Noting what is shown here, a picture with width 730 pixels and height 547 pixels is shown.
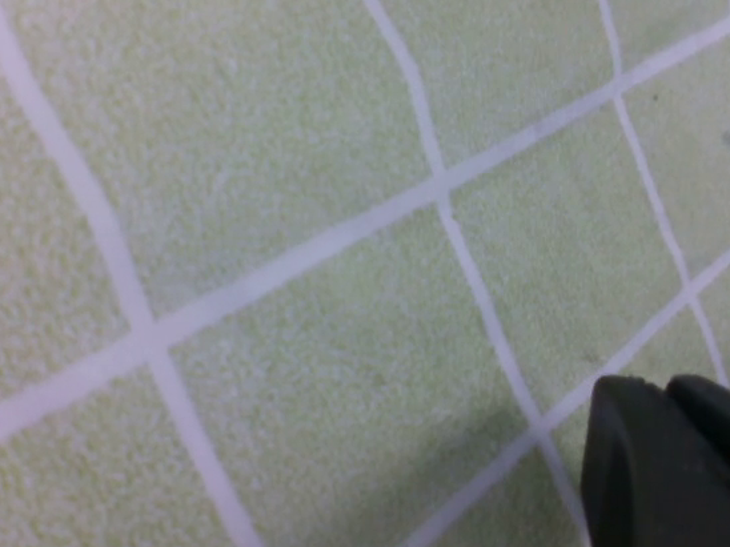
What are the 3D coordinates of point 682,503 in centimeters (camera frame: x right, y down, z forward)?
(3.1, 2.2, 8.0)

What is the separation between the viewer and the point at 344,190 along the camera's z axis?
0.105 metres

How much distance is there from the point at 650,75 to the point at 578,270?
0.142 ft

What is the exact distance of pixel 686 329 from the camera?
14.6 centimetres

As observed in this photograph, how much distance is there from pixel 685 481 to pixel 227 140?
2.46 inches

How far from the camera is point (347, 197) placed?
105 mm

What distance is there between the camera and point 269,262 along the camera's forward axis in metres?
0.097

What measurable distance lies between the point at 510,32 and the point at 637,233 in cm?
4.2

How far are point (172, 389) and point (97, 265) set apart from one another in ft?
0.052

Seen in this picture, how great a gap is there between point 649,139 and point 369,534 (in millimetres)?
88

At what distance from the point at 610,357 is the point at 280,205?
0.212ft

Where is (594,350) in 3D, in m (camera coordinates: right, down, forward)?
(0.037, 0.012, 0.130)

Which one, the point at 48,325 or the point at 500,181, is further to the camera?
the point at 500,181

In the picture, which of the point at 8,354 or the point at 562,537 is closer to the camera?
the point at 8,354

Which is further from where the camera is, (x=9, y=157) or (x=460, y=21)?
(x=460, y=21)

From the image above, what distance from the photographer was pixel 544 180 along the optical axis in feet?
0.420

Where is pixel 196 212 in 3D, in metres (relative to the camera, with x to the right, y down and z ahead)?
(-0.019, -0.007, 0.092)

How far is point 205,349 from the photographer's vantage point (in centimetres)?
9.1

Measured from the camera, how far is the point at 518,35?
0.416ft

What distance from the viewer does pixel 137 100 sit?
0.293 ft

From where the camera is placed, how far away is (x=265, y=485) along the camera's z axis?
9.3 centimetres
